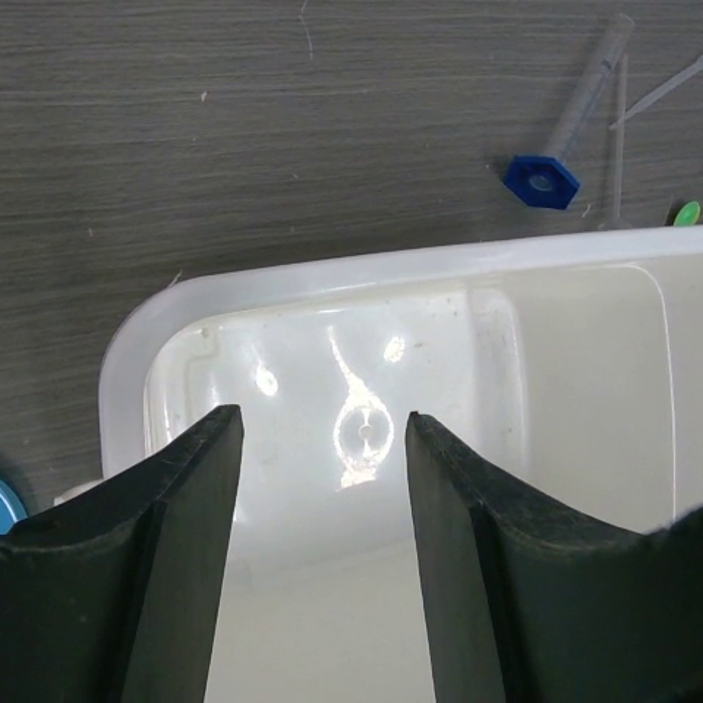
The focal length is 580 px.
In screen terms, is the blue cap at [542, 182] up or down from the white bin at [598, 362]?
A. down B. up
B
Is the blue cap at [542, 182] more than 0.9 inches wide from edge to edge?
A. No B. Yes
B
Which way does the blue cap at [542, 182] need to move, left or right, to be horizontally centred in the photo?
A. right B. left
B
